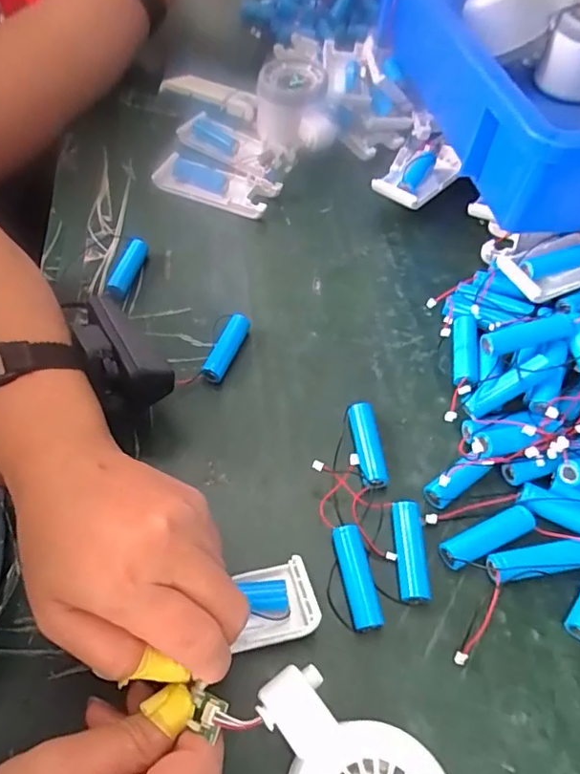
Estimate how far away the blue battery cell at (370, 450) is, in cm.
31.4
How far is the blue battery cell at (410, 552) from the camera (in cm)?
28.1
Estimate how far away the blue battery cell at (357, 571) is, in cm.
27.6
